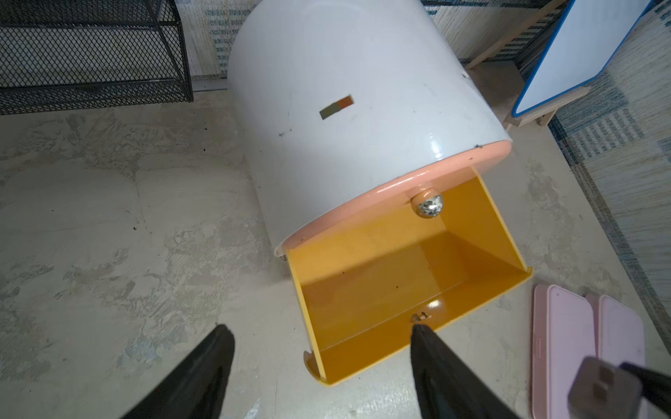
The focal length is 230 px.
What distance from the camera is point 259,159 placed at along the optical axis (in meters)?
0.193

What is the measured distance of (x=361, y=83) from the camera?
157 millimetres

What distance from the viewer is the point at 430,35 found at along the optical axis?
0.172 metres

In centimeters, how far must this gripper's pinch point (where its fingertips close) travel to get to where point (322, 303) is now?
16.2

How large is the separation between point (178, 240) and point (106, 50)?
0.289 meters

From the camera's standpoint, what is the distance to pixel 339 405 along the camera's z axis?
0.309 m

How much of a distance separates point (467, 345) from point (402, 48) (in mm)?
408

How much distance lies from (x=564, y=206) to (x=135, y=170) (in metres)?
0.795

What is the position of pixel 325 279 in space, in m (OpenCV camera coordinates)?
(0.001, 0.079, 0.258)

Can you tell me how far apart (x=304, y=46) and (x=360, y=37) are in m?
0.040

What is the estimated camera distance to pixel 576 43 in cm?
37.5

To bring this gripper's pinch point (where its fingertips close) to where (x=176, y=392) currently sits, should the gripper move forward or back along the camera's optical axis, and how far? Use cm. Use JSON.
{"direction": "back", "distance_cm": 3.3}

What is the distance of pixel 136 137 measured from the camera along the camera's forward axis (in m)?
0.356

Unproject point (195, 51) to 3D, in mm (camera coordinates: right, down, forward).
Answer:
(-208, -231, 380)

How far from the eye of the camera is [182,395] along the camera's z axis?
63mm

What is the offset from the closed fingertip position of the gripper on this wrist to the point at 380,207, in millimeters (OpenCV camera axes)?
(38, -48, 67)

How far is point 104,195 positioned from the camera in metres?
0.324

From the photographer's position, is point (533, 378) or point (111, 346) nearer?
point (111, 346)

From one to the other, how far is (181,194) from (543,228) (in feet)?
2.155

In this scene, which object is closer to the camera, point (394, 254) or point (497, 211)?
point (497, 211)

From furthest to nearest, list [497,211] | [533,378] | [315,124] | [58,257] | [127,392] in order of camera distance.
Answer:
1. [533,378]
2. [58,257]
3. [127,392]
4. [497,211]
5. [315,124]

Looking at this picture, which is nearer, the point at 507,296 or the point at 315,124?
the point at 315,124

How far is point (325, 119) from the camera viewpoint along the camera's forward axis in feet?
0.515

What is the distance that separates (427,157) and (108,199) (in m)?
0.404

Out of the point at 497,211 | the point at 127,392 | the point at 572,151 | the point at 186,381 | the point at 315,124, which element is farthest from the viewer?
the point at 572,151

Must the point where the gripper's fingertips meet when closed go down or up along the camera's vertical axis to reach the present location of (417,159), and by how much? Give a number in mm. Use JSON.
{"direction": "up", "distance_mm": 75}

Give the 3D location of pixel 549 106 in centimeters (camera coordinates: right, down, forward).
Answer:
(42.2, -17.0, 43.7)
